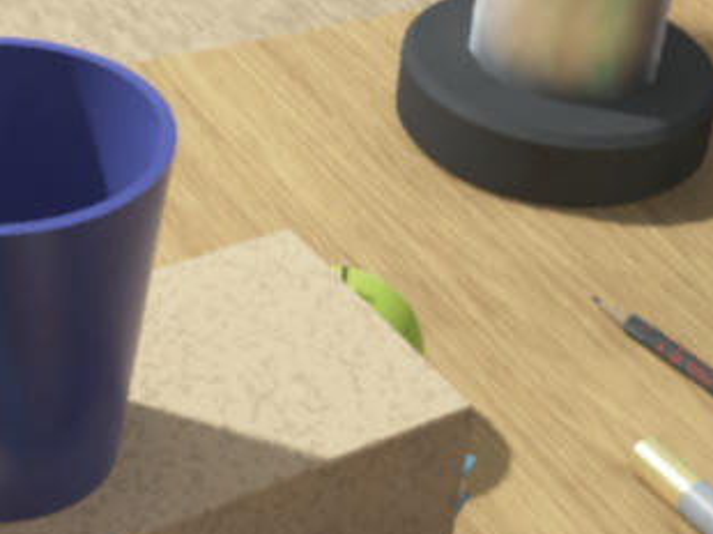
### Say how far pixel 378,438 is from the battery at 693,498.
0.205 m

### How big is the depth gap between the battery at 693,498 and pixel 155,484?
0.191 m

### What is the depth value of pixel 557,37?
0.719 m

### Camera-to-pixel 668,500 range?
0.587 m

